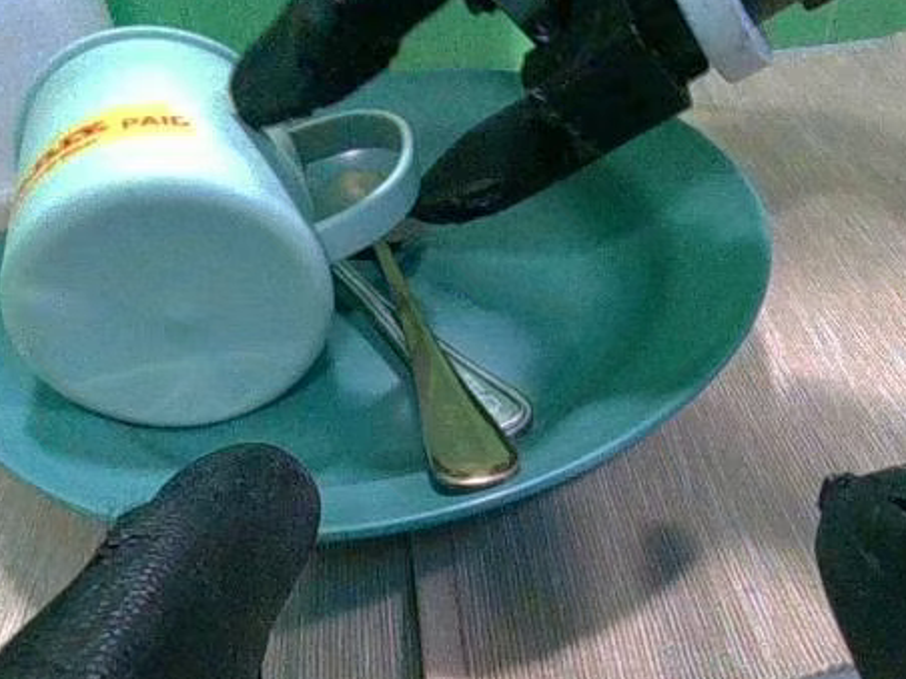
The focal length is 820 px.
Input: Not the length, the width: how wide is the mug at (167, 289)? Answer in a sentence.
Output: The real-world width of the mug at (167, 289) is close to 2.9 in.
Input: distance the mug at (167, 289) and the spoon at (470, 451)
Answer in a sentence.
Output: The direct distance between the mug at (167, 289) and the spoon at (470, 451) works out to 2.9 in.
